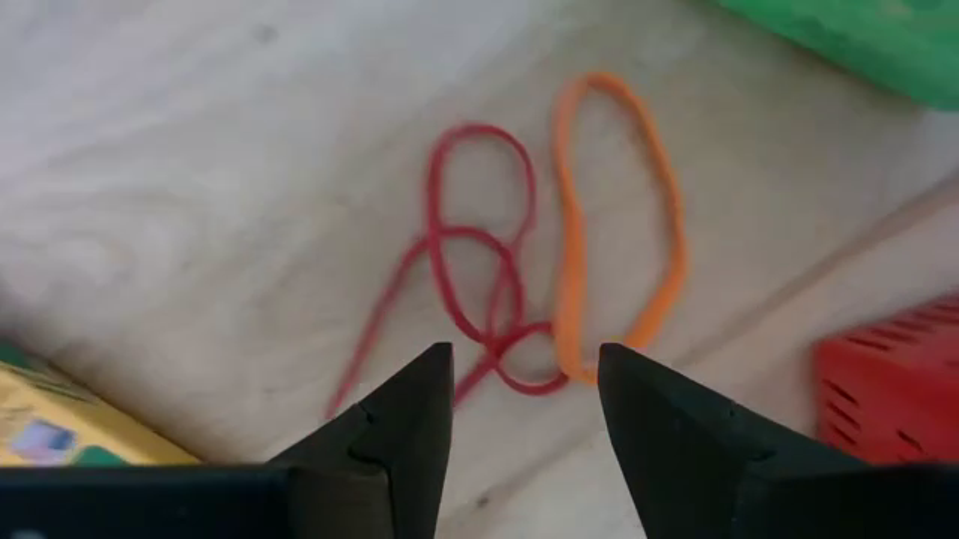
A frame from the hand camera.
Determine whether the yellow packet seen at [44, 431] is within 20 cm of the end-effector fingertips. yes
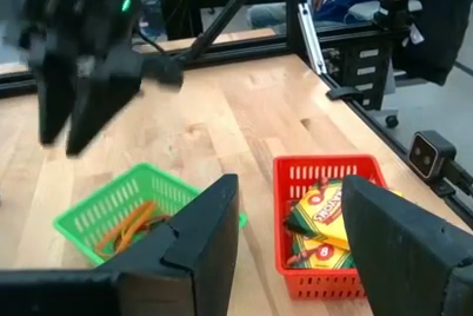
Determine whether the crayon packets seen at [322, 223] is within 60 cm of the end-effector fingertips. yes
